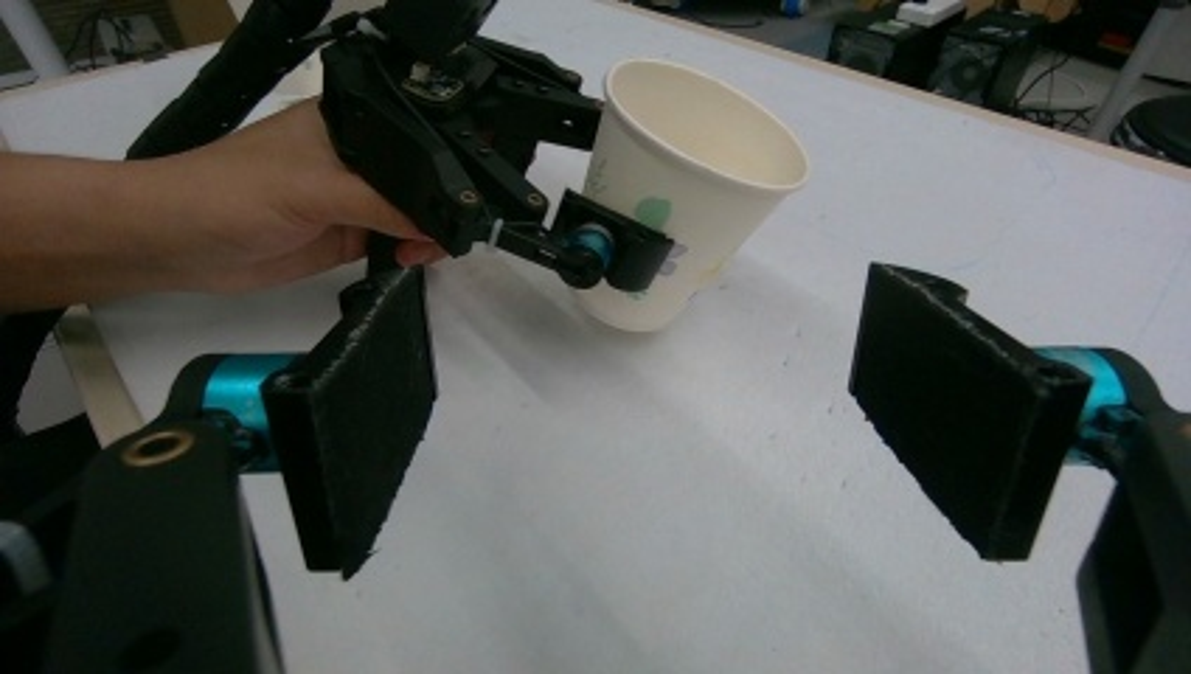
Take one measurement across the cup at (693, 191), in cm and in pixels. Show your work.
Actual span ≈ 9.9 cm
Opposite edges: (668, 324), (715, 78)
Span in the image = sqrt((715 - 668)^2 + (324 - 78)^2) = 250 px
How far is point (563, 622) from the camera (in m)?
0.177
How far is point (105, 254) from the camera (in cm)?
21.6
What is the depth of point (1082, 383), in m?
0.069
